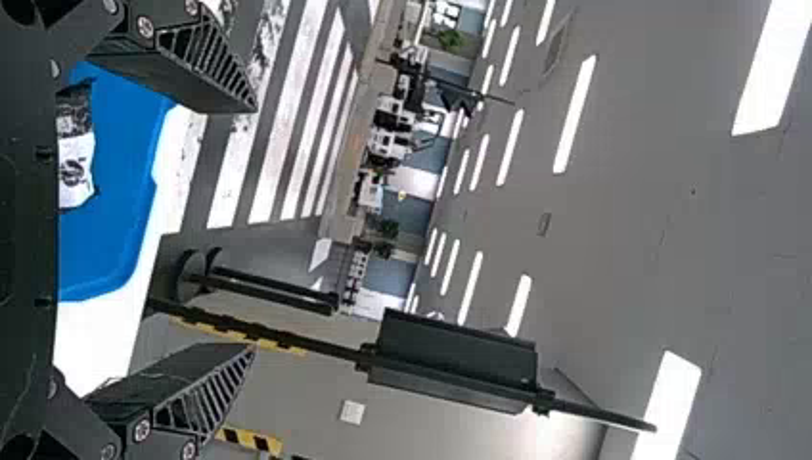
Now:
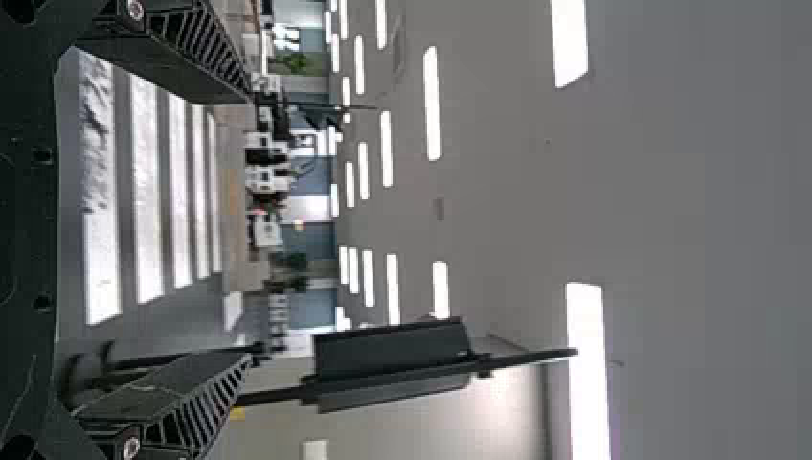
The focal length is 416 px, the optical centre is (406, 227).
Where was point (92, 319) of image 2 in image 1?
[209, 224]
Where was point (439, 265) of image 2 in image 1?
[525, 281]
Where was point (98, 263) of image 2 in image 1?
[228, 178]
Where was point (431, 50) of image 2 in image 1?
[591, 59]
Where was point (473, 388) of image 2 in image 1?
[522, 416]
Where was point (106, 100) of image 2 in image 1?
[275, 36]
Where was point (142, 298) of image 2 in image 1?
[251, 219]
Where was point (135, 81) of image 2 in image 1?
[302, 25]
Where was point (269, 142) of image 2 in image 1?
[399, 110]
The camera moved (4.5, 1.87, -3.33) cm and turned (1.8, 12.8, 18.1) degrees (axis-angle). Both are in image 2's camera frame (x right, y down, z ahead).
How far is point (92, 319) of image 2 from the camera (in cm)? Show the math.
Same point in image 1: (209, 224)
Lens distortion: small
With the camera's turn undone = (209, 224) rotated by (-1.8, -12.8, -18.1) degrees = (93, 324)
Shift in y = 324 - 319 = 5 px, too small to triangulate
Depth ≈ 224.0 cm
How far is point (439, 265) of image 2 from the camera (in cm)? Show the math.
Same point in image 1: (525, 281)
Lens distortion: small
With the camera's turn undone = (525, 281) rotated by (-1.8, -12.8, -18.1) degrees = (443, 268)
Shift in x = 443 - 439 = 4 px, too small to triangulate
Depth ≈ 457.2 cm
